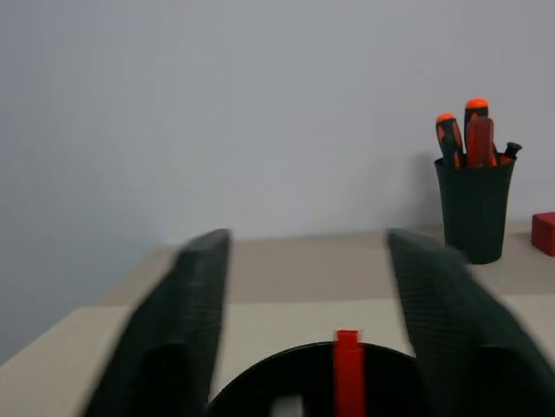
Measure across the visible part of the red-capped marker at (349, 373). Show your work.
True size ~ 1.2 cm
Endpoints: (334, 374), (363, 373)
Apparent size = sqrt((363 - 334)**2 + (374 - 373)**2) = 29 px
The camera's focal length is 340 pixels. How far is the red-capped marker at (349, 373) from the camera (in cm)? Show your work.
Depth = focal length * true size / apparent size = 340 * 1.2 / 29 = 14.1 cm
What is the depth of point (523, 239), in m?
0.447
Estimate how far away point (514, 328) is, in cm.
6.3
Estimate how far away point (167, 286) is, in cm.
7.0
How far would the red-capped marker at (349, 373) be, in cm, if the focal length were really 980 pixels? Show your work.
Depth = focal length * true size / apparent size = 980 * 1.2 / 29 = 40.6 cm
